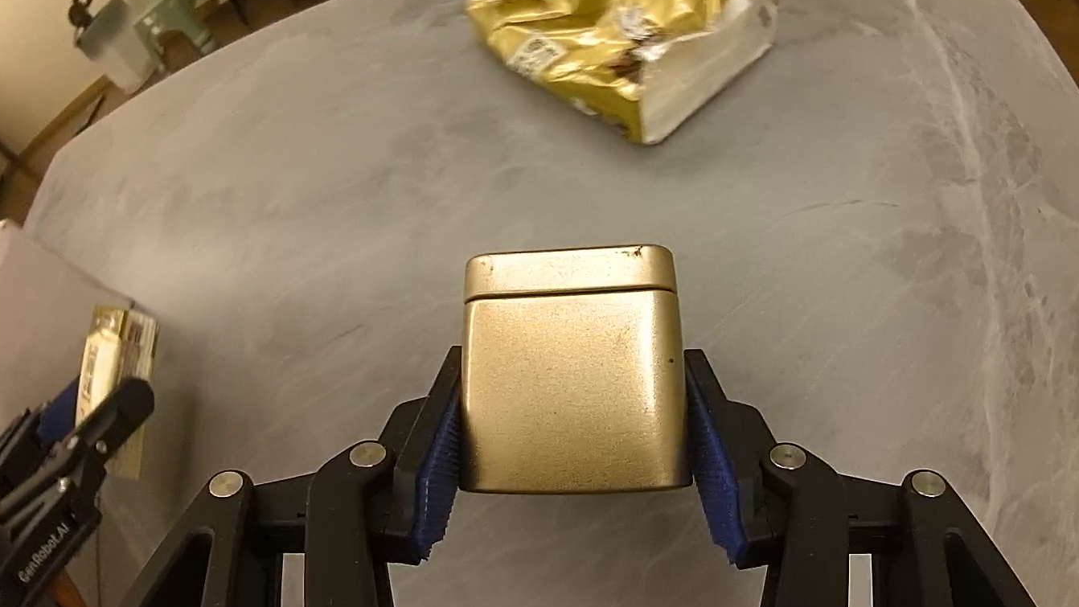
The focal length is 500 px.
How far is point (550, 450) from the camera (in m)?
0.089
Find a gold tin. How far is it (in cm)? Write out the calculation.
Location: (572, 338)
Edges: (463, 376), (683, 365)
Span in pixels = sqrt((683 - 463)^2 + (376 - 365)^2) = 220 px
True span ≈ 4.5 cm
Depth = focal length * true span / span in pixels = 500 * 4.5 / 220 = 10.2 cm
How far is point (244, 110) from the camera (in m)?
0.307
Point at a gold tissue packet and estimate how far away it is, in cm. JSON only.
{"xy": [634, 15], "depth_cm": 18.6}
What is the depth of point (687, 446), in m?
0.090
